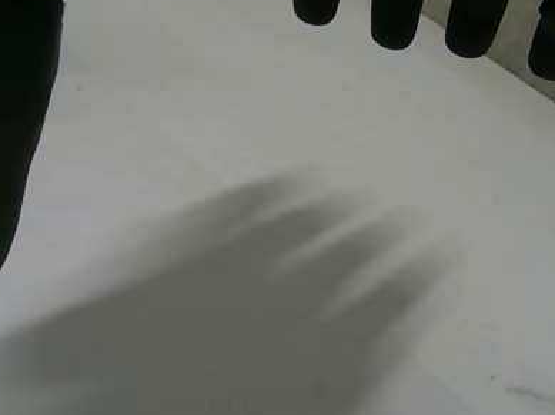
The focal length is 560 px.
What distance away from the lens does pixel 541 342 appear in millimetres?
237

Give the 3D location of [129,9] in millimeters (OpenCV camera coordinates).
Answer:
(-84, -113, 330)

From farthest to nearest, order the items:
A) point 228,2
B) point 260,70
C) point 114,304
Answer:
point 228,2
point 260,70
point 114,304

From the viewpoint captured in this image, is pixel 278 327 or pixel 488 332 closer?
pixel 278 327

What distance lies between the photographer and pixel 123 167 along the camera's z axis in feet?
0.695

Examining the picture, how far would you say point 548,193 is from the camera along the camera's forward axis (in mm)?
392

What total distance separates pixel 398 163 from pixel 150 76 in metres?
0.141

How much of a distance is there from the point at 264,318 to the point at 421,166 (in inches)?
7.22

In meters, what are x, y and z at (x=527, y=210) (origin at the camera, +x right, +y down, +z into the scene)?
(0.156, 0.002, 0.347)

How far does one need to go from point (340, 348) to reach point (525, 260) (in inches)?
6.15

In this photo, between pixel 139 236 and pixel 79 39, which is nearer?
pixel 139 236

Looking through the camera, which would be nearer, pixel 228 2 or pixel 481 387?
pixel 481 387

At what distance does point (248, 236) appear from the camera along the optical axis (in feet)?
0.694

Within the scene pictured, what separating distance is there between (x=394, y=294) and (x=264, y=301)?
0.198 ft

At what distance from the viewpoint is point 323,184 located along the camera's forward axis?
263 mm

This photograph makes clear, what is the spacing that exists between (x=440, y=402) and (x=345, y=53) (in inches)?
12.18

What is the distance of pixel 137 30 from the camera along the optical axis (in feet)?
1.024

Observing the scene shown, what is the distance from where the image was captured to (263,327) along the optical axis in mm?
179

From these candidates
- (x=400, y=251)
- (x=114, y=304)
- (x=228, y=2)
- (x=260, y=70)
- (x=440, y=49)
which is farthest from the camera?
(x=440, y=49)

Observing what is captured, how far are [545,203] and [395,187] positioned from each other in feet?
0.472

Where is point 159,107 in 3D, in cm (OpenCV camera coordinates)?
(-5.3, -4.4, 25.6)

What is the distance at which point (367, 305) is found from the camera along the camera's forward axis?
208mm

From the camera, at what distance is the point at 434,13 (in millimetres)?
769
